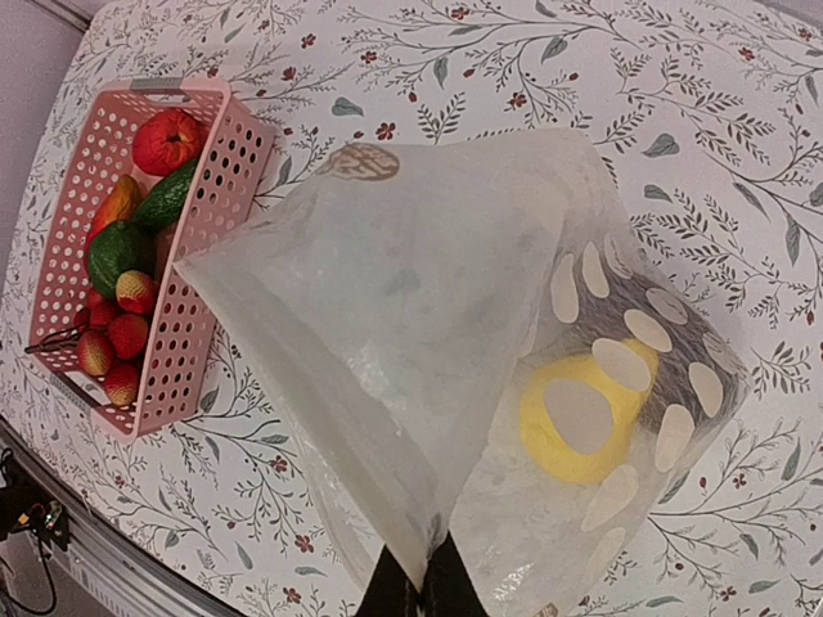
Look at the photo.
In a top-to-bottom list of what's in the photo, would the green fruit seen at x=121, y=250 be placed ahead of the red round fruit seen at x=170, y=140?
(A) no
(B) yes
(A)
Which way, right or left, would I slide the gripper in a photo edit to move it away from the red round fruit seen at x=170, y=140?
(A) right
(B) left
(A)
